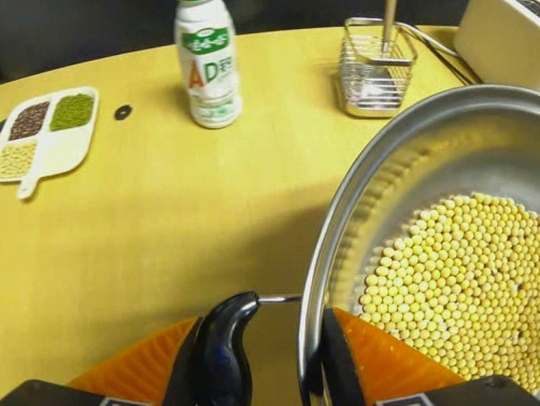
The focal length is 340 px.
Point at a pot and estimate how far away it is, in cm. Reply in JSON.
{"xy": [485, 200], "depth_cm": 20.8}
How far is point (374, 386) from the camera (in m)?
0.076
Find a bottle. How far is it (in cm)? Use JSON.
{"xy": [208, 52], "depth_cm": 32.4}
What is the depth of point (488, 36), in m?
0.410
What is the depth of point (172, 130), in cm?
42.7
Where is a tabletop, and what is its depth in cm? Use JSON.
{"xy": [130, 222], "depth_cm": 34.7}
